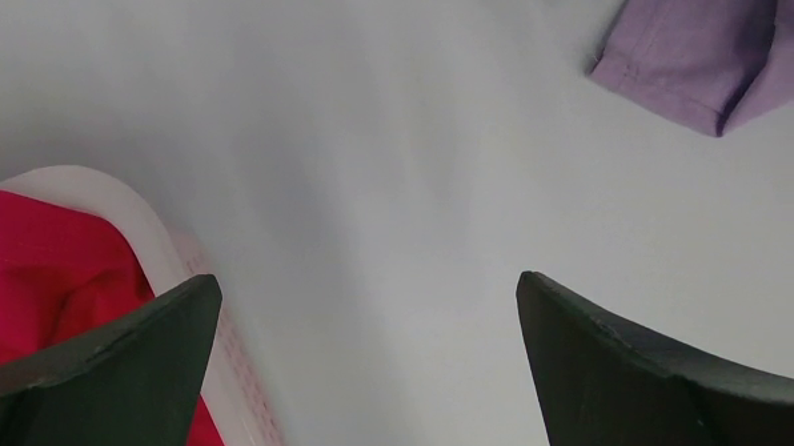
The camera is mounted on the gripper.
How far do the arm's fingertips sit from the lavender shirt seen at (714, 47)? approx. 21.9 centimeters
